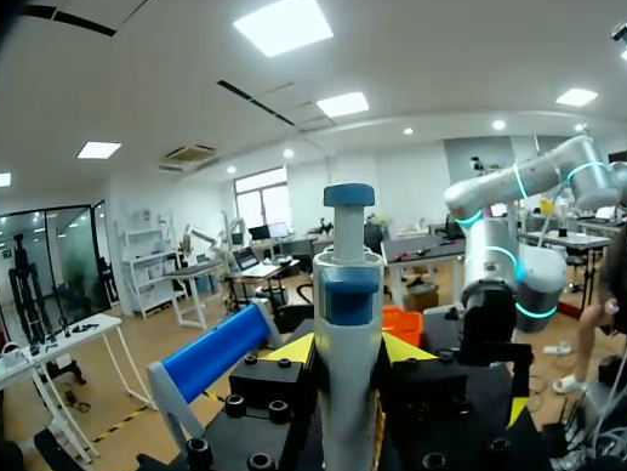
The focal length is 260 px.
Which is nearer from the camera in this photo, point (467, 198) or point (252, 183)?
point (467, 198)

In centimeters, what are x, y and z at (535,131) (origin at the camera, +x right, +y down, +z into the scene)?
(479.4, -238.2, 376.1)

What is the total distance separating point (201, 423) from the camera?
4.188 feet

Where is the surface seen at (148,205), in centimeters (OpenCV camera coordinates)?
(-325.8, -58.2, 428.4)

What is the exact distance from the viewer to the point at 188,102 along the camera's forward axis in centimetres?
231.7

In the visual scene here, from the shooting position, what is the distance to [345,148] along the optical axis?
5215 mm

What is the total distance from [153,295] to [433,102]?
5593mm

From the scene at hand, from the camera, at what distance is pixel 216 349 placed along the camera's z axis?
0.370m

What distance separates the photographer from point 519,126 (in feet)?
11.836

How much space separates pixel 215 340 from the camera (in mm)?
376

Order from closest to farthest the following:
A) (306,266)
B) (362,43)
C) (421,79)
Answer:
(362,43) < (421,79) < (306,266)

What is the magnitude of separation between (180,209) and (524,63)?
20.860 feet

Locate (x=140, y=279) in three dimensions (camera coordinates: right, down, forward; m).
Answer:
(-3.069, 0.741, 3.726)

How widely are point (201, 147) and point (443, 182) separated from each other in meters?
4.744

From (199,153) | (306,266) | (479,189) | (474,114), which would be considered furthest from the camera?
(306,266)

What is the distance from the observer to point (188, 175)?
479.9 cm

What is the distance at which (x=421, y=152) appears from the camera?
4975 millimetres

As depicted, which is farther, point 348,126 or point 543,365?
point 348,126

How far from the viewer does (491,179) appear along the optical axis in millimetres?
530

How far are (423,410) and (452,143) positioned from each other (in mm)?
5912

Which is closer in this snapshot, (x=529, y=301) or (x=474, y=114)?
(x=529, y=301)

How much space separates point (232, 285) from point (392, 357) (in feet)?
7.998

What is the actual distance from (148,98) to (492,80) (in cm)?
396.5
